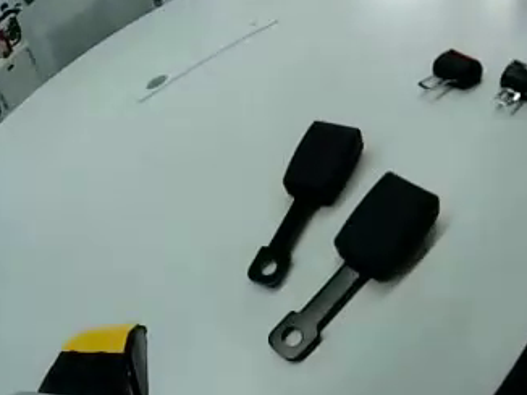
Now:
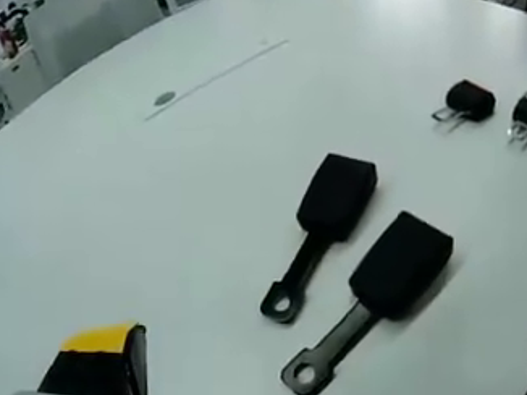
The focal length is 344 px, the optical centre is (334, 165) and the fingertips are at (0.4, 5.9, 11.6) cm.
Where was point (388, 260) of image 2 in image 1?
[375, 222]
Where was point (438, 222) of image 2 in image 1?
[423, 183]
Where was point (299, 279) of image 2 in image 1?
[286, 243]
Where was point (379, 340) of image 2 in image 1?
[367, 301]
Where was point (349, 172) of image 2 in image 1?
[335, 138]
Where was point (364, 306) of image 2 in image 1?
[351, 268]
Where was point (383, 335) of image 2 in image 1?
[372, 296]
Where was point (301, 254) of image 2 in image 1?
[288, 219]
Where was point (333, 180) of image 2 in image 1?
[319, 146]
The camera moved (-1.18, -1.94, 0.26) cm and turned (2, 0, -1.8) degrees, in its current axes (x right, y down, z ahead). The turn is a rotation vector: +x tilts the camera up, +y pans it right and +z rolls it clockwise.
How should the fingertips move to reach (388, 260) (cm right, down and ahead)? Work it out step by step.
Same point in image 1: (375, 222)
Lens distortion: too large to triangulate
Estimated depth ≈ 23.1 cm
Right of the camera ≈ 3.8 cm
Down from the camera ≈ 6.7 cm
Offset = (right, down, depth) − fingertips = (3.8, 6.7, 23.1) − (0.4, 5.9, 11.6) = (3.4, 0.8, 11.5) cm
Would the fingertips close on that exact spot? no
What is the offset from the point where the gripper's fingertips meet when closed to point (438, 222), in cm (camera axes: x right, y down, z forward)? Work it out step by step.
Same point in image 1: (423, 183)
Lens distortion: too large to triangulate
Estimated depth ≈ 28.2 cm
Right of the camera ≈ 8.9 cm
Down from the camera ≈ 4.9 cm
Offset = (right, down, depth) − fingertips = (8.9, 4.9, 28.2) − (0.4, 5.9, 11.6) = (8.5, -1.0, 16.6) cm
Would the fingertips close on that exact spot? no
